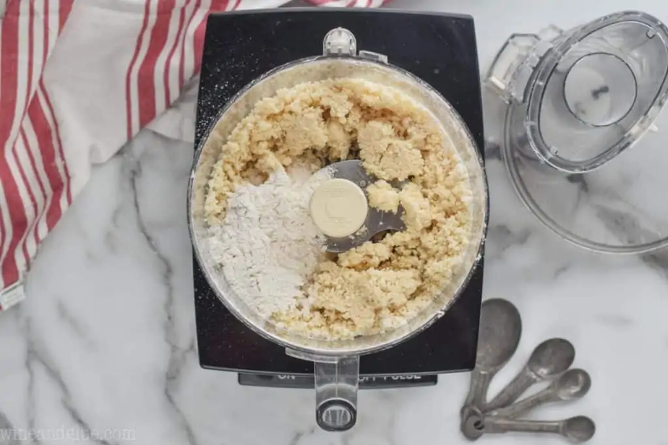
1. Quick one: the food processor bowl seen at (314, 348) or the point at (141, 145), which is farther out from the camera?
The point at (141, 145).
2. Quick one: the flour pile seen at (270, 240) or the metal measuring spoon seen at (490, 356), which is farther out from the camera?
The metal measuring spoon.
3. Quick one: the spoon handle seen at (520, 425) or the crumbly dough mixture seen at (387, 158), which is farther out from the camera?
The spoon handle.
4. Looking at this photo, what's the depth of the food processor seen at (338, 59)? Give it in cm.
82.8 cm.
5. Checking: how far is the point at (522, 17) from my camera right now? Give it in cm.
93.8 cm.
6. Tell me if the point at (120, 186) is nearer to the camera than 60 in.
Yes.
